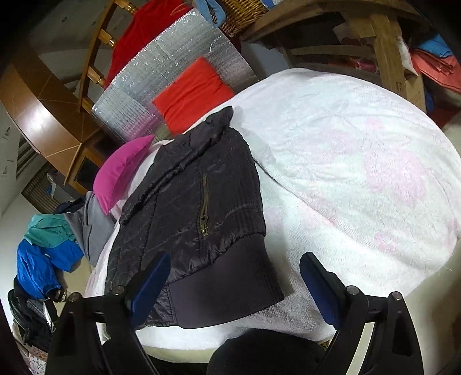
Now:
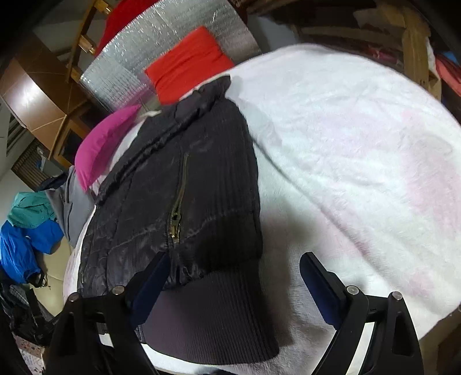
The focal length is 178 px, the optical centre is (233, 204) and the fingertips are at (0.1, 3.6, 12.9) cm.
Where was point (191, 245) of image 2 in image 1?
[218, 232]
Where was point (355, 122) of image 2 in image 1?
[327, 137]
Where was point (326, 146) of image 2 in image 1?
[305, 159]
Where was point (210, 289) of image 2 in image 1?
[232, 259]
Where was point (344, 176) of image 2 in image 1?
[318, 177]
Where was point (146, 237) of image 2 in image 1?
[180, 236]
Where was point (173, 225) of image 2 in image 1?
[202, 223]
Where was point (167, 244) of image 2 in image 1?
[198, 238]
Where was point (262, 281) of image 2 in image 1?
[268, 250]
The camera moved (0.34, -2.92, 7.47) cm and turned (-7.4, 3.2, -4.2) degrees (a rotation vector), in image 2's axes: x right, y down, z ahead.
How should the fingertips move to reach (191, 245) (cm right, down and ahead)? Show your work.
Same point in image 1: (218, 232)
Lens distortion: small
Corrected for the turn = (218, 232) rotated by (7.4, -3.2, 4.2) degrees = (207, 207)
Shift in y = 207 - 245 = -38 px
Pixels from centre = 207 - 204 = 3 px
Depth = (focal length × move down - pixels from centre × move ahead) / shift = (178 × (-2.92) - 3 × 7.47) / (-38) = (-519.76 - 22.41) / (-38) = -542.17 / (-38) = 14.3 cm
Right of the camera ≈ -3.5 cm
Down from the camera ≈ 3.5 cm
Offset = (right, down, depth) - fingertips = (-3.5, 3.5, 14.3) - (0.1, 3.6, 12.9) = (-3.6, -0.1, 1.4) cm
Would the fingertips close on that exact spot? maybe
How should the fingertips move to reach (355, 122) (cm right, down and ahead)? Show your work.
Same point in image 1: (327, 137)
Lens distortion: too large to triangulate
Estimated depth ≈ 15.1 cm
Right of the camera ≈ 14.0 cm
Down from the camera ≈ -9.3 cm
Offset = (right, down, depth) - fingertips = (14.0, -9.3, 15.1) - (0.1, 3.6, 12.9) = (13.9, -12.9, 2.2) cm
Would the fingertips close on that exact spot? no
